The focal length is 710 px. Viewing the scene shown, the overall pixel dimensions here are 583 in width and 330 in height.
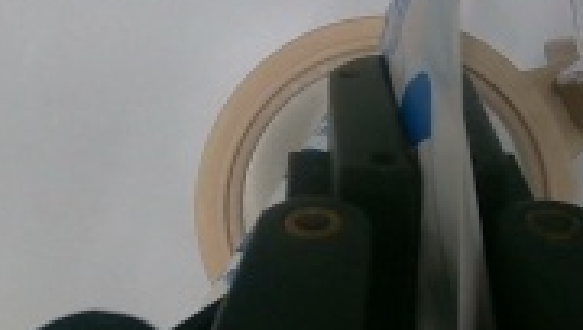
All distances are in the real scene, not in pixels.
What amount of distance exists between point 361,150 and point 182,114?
0.510 feet

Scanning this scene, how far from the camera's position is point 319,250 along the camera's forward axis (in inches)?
2.94

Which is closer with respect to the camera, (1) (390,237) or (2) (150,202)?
(1) (390,237)

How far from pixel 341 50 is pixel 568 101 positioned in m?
0.049

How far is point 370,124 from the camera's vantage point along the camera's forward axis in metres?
0.096

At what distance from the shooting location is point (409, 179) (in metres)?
0.086

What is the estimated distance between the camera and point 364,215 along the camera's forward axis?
0.080 meters

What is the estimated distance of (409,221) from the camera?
0.281 ft

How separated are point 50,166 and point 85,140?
0.048ft

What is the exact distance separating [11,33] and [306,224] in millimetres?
189

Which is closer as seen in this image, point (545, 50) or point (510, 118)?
point (510, 118)

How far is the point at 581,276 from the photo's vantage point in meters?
0.068

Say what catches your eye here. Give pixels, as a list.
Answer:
- beige tape ring (228,173)

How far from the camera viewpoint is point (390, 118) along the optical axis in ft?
0.322

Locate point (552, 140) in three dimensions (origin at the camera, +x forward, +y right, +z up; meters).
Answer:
(0.143, 0.055, 0.005)

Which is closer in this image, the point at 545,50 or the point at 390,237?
the point at 390,237

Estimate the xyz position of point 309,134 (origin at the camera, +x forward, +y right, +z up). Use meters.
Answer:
(0.149, 0.004, 0.007)

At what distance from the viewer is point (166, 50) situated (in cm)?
23.6
